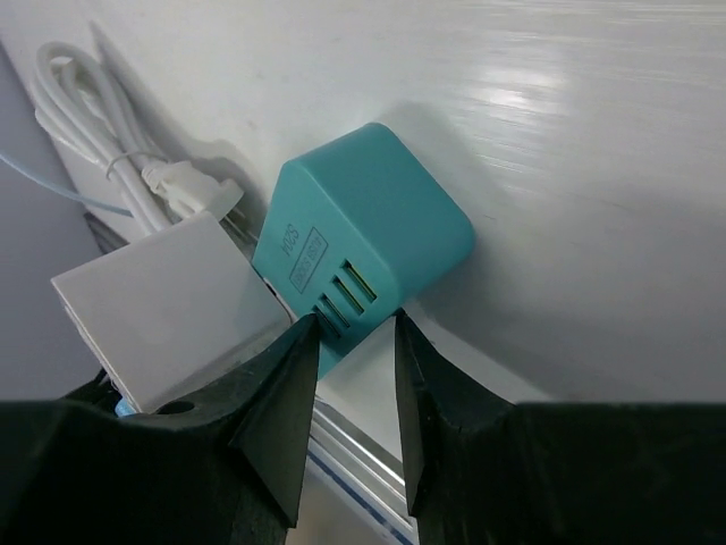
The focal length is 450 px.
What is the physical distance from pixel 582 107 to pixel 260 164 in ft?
0.439

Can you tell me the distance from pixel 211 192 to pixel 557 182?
0.456 feet

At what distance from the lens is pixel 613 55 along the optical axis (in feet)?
0.263

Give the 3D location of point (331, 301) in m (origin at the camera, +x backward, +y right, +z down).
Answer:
(-0.132, -0.012, 0.009)

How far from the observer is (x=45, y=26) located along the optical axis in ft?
1.001

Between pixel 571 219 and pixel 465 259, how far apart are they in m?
0.035

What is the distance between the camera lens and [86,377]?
605 millimetres

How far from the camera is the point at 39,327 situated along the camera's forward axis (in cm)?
54.1

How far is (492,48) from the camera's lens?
3.75 inches

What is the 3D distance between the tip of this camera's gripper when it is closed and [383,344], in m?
0.041

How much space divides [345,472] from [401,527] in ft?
0.162

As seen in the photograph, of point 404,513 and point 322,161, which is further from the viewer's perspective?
point 404,513

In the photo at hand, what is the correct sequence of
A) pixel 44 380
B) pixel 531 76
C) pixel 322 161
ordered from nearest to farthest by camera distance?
pixel 531 76 < pixel 322 161 < pixel 44 380

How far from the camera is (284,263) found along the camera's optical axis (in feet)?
0.471

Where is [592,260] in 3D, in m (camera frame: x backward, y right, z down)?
(-0.102, 0.051, -0.002)

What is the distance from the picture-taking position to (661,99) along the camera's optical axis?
0.078 meters

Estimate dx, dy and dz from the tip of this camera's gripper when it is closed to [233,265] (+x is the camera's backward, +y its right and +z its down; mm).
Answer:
(-11, -45, -20)

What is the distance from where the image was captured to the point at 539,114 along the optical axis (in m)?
0.095

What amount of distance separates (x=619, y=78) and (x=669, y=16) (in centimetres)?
1.1

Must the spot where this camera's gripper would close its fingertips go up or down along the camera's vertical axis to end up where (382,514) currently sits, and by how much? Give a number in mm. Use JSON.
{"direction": "down", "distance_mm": 138}

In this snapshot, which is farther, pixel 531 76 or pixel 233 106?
pixel 233 106

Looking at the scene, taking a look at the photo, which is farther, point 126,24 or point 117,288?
point 126,24

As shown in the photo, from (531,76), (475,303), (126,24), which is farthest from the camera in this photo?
(126,24)

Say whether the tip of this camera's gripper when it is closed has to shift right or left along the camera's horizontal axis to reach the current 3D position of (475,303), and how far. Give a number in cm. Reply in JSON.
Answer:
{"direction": "right", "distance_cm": 3.7}

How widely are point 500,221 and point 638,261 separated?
33mm

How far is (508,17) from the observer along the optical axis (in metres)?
0.090

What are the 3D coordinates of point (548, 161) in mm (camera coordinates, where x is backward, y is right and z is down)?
(-99, 39, -24)
